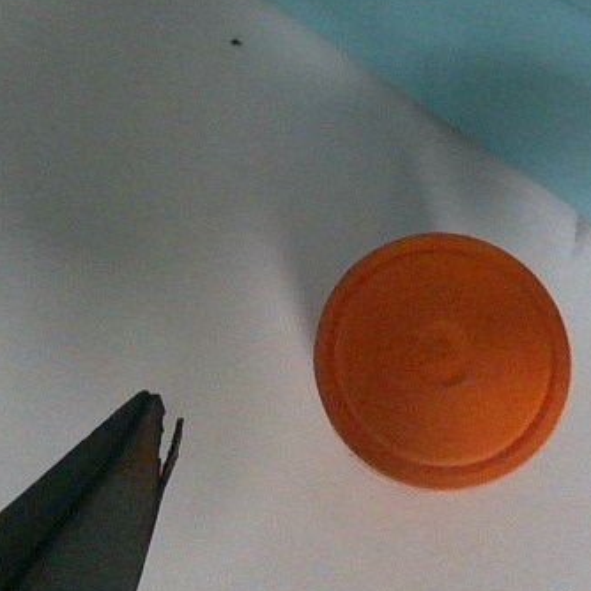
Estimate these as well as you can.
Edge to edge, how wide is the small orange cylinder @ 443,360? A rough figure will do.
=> Approximately 0.05 m.
